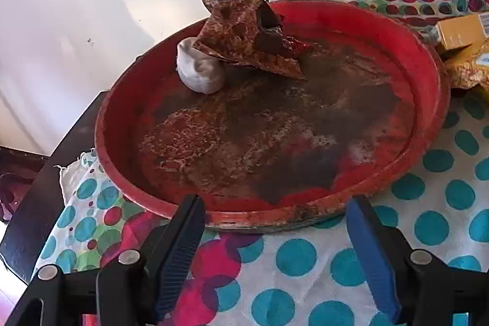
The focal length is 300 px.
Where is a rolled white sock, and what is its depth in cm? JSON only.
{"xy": [197, 70], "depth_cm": 27.6}
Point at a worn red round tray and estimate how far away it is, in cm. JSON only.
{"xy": [428, 85], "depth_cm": 23.1}
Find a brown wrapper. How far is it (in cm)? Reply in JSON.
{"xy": [246, 32], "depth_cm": 26.0}
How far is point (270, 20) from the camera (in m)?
0.309
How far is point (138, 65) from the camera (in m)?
0.315
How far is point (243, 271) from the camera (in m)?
0.160
